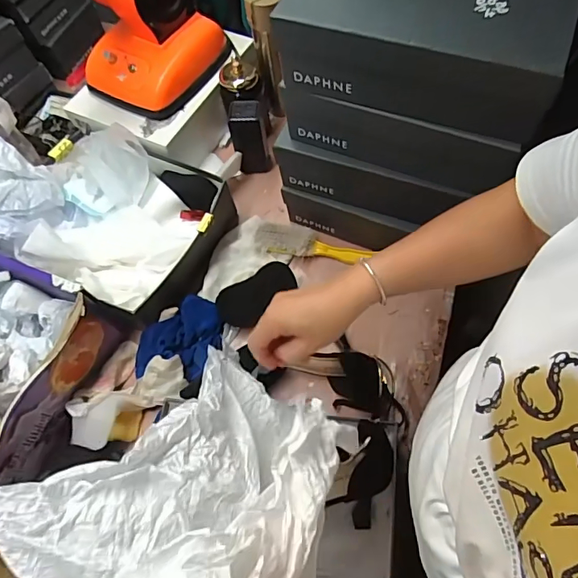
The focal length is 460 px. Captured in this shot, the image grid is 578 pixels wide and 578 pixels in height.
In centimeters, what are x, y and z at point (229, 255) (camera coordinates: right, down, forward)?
(-9.8, -5.7, 78.1)

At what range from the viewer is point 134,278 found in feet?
2.349

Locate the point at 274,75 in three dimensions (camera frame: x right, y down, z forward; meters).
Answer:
(-0.027, -0.398, 0.842)

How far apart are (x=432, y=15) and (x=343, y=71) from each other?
106 mm

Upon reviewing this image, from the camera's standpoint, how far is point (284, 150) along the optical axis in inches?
25.56

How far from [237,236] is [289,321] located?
0.379m

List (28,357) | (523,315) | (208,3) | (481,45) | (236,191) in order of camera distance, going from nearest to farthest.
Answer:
1. (523,315)
2. (481,45)
3. (28,357)
4. (236,191)
5. (208,3)

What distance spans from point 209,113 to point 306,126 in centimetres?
29.6

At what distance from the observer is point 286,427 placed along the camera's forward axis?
0.524 metres

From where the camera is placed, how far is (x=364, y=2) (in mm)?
470

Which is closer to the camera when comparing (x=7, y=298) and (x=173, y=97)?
(x=7, y=298)

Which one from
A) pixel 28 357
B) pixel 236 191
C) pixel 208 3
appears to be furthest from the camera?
pixel 208 3

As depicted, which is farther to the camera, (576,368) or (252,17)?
(252,17)

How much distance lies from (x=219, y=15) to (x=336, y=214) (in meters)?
0.584

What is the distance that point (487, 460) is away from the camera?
1.049 feet

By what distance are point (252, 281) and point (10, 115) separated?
0.482 m

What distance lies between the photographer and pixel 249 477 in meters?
0.413

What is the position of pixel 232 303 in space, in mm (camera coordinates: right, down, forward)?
(-85, 20, 719)

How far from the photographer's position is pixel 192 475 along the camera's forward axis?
0.387 meters

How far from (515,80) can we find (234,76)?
49.7cm

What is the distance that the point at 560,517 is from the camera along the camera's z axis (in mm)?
246

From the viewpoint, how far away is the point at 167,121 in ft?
2.581

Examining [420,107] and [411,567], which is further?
[411,567]
